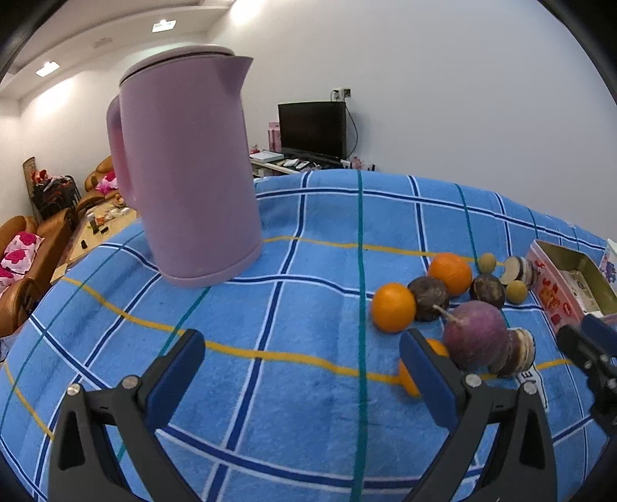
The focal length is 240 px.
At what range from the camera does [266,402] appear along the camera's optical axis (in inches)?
5.13

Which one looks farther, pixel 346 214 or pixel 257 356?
pixel 346 214

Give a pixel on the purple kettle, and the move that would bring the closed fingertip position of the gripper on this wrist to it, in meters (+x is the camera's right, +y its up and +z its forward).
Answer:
(185, 166), offset (-0.096, 0.116, 0.036)

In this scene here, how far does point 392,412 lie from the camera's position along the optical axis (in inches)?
4.76

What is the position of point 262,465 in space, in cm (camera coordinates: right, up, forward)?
(-2.2, -11.4, 9.6)

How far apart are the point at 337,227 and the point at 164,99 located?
0.237 meters

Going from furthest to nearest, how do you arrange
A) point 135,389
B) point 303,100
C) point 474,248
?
point 303,100 → point 474,248 → point 135,389

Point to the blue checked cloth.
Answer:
(270, 309)

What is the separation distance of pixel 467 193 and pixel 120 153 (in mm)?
461

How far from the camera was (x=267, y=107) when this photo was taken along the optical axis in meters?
2.158

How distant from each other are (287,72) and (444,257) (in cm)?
236.0

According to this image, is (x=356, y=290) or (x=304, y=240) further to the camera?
(x=304, y=240)

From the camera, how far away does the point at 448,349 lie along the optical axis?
0.455 ft

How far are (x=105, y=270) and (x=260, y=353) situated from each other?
223 mm

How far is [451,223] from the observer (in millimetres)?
266

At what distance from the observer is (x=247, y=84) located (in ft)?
7.324

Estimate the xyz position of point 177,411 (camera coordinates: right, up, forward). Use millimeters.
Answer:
(-84, -99, 121)

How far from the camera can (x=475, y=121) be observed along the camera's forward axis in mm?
839

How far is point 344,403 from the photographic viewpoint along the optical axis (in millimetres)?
128
